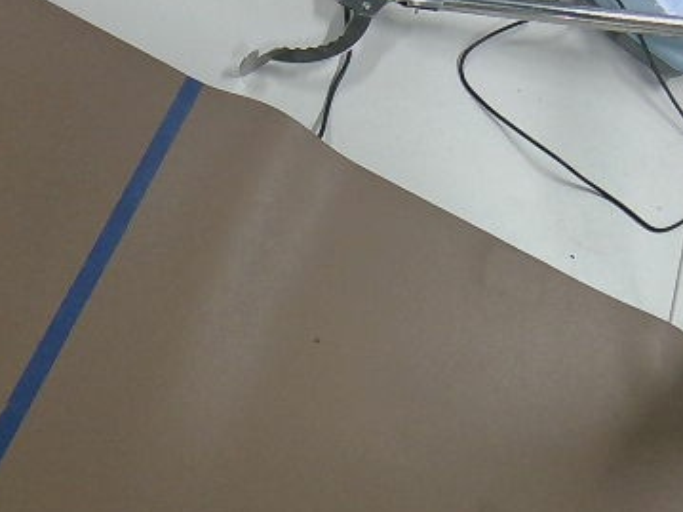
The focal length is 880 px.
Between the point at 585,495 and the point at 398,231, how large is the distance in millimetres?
192

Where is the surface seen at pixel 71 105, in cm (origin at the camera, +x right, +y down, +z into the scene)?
(-14.2, -7.9, 49.3)

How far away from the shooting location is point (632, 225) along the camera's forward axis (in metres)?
0.738

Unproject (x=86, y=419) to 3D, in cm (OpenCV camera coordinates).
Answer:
(-12.1, 7.9, 43.2)

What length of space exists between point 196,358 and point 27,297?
0.280 ft

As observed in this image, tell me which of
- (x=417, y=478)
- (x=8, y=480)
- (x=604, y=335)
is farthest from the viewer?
(x=604, y=335)

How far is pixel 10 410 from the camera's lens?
16.64 inches

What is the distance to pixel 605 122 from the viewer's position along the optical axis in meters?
0.772

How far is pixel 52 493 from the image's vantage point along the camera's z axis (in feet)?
1.357

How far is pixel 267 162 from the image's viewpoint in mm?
517

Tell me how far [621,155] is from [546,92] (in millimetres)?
85

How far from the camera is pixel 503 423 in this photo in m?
0.502

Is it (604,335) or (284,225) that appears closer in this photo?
(284,225)

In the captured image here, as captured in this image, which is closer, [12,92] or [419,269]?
[12,92]

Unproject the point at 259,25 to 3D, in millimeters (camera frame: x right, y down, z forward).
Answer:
(-60, -171, 687)

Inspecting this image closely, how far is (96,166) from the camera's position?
0.484 m

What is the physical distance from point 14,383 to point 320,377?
5.91 inches

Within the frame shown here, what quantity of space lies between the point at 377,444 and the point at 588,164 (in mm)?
380

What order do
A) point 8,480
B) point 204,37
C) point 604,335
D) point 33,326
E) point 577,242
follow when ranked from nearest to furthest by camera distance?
point 8,480
point 33,326
point 604,335
point 204,37
point 577,242

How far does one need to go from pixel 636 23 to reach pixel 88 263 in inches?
20.67

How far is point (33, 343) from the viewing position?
43.8 centimetres

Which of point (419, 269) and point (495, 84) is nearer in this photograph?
point (419, 269)

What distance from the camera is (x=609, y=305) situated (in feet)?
1.835
